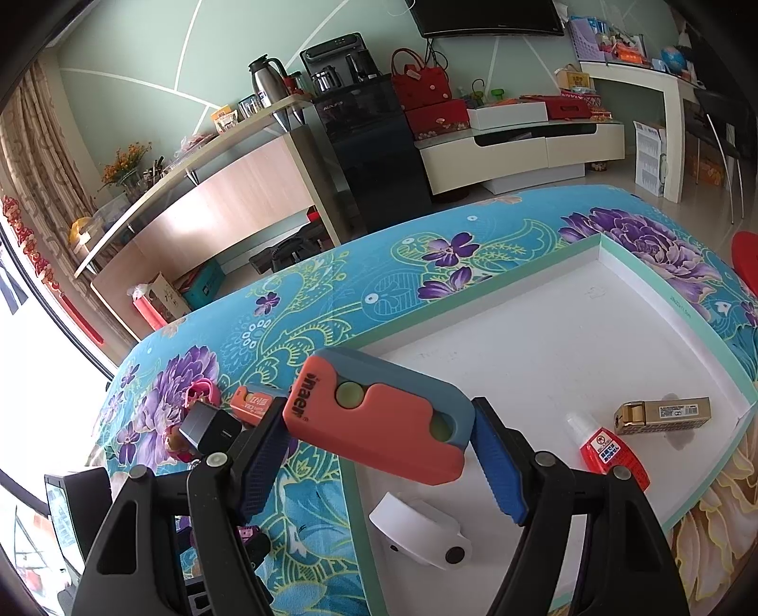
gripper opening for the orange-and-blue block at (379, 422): 3.9 centimetres
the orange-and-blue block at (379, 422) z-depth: 9.8 centimetres
